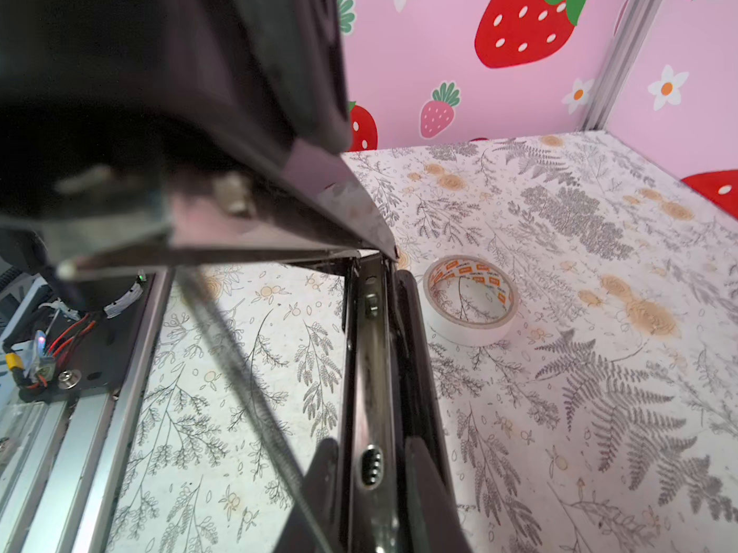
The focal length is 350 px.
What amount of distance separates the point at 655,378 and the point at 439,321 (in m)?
0.191

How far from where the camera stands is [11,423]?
27.1 centimetres

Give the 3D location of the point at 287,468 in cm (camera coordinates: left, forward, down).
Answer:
(1.5, 6.5, 3.2)

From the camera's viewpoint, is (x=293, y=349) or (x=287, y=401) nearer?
(x=287, y=401)

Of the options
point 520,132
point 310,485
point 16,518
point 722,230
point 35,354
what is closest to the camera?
point 310,485

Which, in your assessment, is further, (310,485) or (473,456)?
(473,456)

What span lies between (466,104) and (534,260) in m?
0.348

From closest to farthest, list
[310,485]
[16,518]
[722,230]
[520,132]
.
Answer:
[310,485] → [16,518] → [722,230] → [520,132]

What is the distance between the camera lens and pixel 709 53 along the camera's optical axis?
493 mm

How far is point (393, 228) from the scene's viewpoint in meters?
0.439

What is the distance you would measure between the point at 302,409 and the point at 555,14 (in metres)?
0.668

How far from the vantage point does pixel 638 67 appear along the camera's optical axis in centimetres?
59.6

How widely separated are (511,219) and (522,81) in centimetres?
31.7

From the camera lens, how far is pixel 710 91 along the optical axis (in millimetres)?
500

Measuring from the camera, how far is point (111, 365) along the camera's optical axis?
0.978ft

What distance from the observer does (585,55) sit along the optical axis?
607 mm

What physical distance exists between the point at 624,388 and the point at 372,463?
311mm

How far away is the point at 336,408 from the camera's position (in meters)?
0.284

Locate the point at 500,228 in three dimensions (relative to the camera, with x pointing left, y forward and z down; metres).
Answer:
(-0.167, 0.442, -0.058)

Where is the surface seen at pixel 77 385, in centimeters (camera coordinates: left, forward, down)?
(23.1, 28.6, 8.0)

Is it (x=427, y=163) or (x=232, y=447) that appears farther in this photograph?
(x=427, y=163)

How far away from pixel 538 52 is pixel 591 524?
0.638 meters

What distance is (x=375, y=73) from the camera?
1.818 feet
